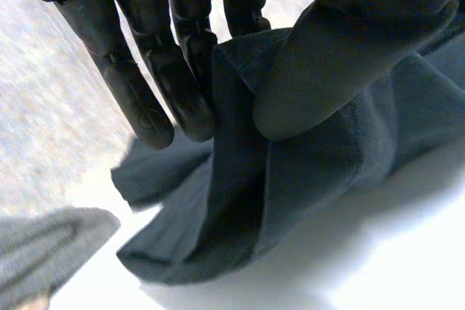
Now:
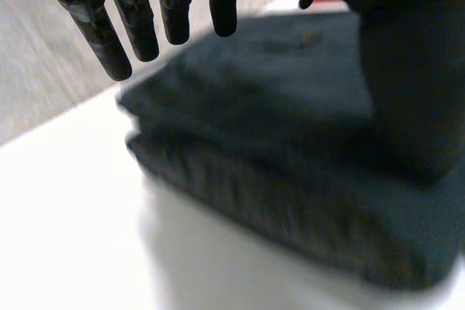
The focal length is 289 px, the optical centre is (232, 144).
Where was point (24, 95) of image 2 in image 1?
[109, 147]
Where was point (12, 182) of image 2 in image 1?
[123, 207]
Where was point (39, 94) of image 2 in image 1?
[119, 145]
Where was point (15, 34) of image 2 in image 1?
[102, 102]
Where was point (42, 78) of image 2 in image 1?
[121, 133]
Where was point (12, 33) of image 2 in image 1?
[101, 102]
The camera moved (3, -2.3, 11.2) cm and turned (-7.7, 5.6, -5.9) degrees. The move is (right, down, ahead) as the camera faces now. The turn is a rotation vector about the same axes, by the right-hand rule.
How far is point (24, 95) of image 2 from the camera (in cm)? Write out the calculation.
In image 1: (109, 147)
Lens distortion: small
Corrected for the turn = (109, 147) rotated by (7.7, -5.6, 5.9) degrees = (75, 92)
Parallax in x = 75 − 24 = 51 px
Pixels from centre = 75 − 232 = -157 px
Depth = (focal length × move right − pixels from centre × move ahead) ÷ parallax = (289 × 3 − (-157) × 11.2) ÷ 51 = (867 − (-1758.4)) ÷ 51 = 2625.4 ÷ 51 = 51.5 cm
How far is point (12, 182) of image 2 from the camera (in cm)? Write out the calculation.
In image 1: (123, 207)
Lens distortion: small
Corrected for the turn = (123, 207) rotated by (7.7, -5.6, 5.9) degrees = (88, 156)
Parallax in x = 88 − 12 = 76 px
Pixels from centre = 88 − 232 = -144 px
Depth = (focal length × move right − pixels from centre × move ahead) ÷ parallax = (289 × 3 − (-144) × 11.2) ÷ 76 = (867 − (-1612.8)) ÷ 76 = 2479.8 ÷ 76 = 32.6 cm
